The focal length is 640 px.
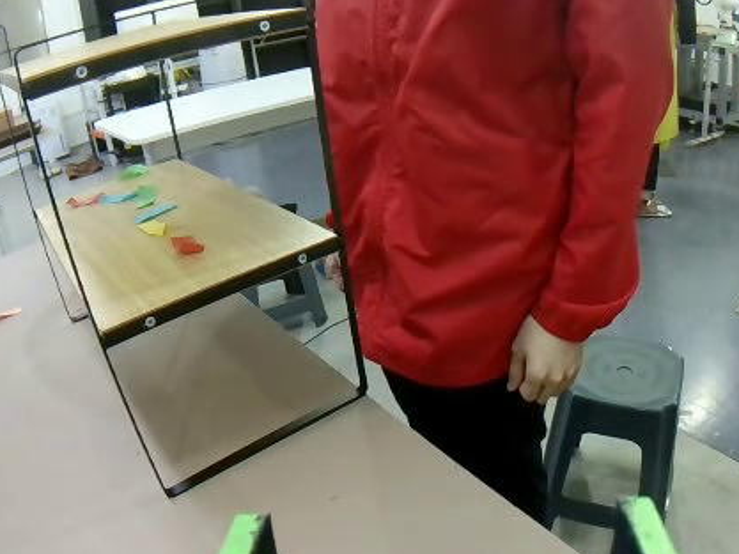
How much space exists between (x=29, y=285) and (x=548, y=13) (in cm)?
84.4

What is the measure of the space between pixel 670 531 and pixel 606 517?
0.563 feet

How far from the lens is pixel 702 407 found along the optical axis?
168.0 cm

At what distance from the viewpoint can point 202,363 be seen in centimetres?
67.5

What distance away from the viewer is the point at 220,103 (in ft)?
6.914

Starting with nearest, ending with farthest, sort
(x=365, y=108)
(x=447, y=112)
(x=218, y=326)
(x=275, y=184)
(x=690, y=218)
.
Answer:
1. (x=447, y=112)
2. (x=365, y=108)
3. (x=218, y=326)
4. (x=690, y=218)
5. (x=275, y=184)

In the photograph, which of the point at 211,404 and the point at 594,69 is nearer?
the point at 594,69

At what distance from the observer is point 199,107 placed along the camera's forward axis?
2103mm

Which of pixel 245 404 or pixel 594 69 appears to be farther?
pixel 245 404

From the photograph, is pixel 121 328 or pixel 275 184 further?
pixel 275 184

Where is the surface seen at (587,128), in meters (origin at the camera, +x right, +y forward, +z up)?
(0.194, 0.542, 0.137)

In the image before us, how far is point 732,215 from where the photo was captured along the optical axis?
9.505 feet

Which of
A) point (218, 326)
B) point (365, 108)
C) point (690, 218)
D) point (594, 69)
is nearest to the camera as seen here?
point (594, 69)

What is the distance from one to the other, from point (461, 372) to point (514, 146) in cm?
26.2

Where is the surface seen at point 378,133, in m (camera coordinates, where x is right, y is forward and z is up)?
(0.008, 0.682, 0.156)

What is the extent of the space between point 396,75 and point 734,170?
11.997ft

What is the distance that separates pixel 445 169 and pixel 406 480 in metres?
0.294

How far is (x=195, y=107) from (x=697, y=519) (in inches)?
77.94

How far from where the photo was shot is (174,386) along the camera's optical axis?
0.640 metres

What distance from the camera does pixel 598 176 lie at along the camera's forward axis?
1.790ft

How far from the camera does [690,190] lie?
3.231 metres

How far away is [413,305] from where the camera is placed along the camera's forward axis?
68.3 cm

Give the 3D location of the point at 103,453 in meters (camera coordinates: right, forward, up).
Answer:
(-0.254, 0.552, -0.161)
